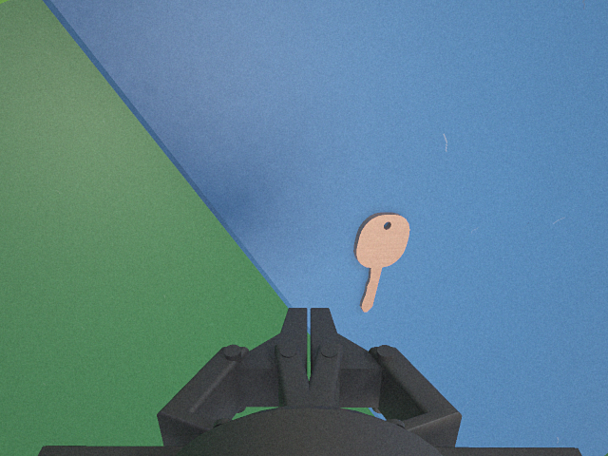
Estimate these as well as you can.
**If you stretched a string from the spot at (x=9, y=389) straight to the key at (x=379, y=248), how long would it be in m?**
0.995 meters

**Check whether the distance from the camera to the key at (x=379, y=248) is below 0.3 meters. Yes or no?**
yes

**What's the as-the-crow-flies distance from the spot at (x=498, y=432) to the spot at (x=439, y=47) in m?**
0.276 meters

